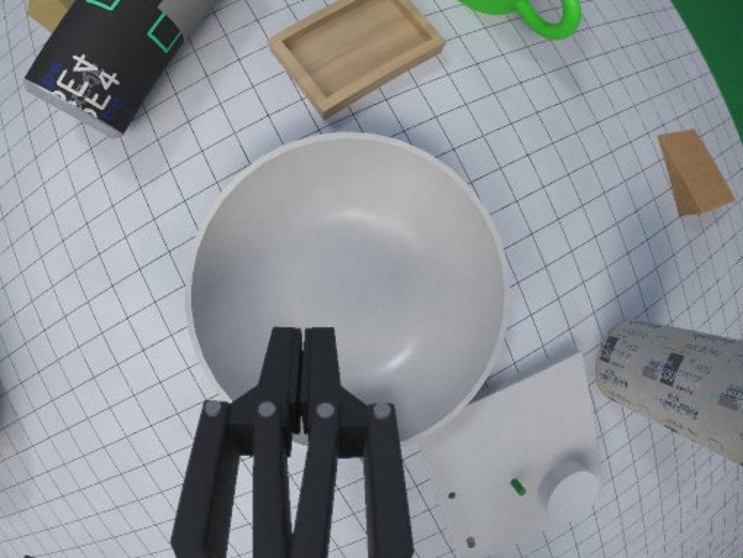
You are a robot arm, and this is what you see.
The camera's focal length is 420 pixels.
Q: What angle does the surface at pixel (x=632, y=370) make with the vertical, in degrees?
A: 0
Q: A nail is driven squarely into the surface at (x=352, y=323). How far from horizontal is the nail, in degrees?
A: 90
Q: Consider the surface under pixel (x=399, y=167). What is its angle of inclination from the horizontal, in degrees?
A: 61
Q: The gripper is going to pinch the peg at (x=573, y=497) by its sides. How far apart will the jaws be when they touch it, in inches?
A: 1.4
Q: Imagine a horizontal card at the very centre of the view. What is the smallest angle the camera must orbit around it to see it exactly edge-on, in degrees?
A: 84
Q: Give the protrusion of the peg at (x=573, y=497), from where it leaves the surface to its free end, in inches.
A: 0.6
